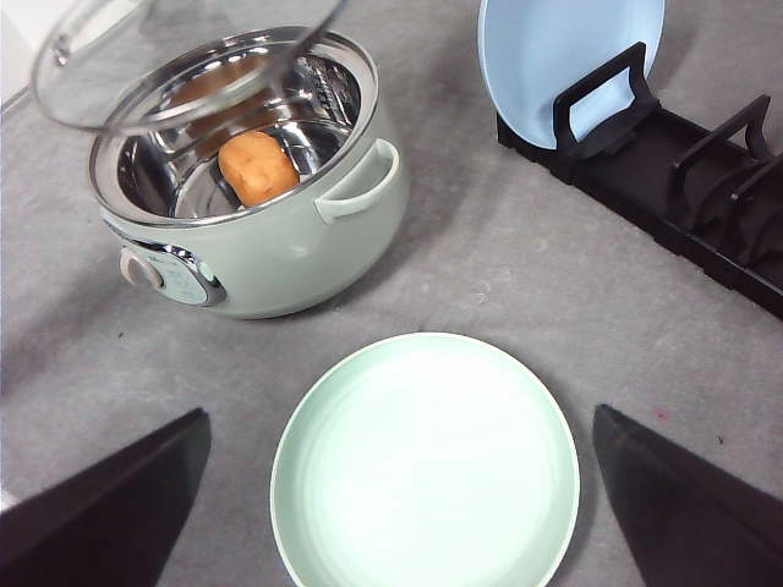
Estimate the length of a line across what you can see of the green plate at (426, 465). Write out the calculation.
Actual size ≈ 19.9 cm
Opposite edges: (274, 459), (578, 459)
Size in pixels = 578 − 274 = 304 px
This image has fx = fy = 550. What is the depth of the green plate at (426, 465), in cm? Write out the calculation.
Depth = focal length × actual size ÷ size in pixels = 550 × 19.9 ÷ 304 = 36.0 cm
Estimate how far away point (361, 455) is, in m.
0.388
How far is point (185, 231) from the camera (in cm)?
37.8
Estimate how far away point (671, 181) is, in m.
0.415
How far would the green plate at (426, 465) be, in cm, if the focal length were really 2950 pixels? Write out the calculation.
Depth = focal length × actual size ÷ size in pixels = 2950 × 19.9 ÷ 304 = 193.1 cm
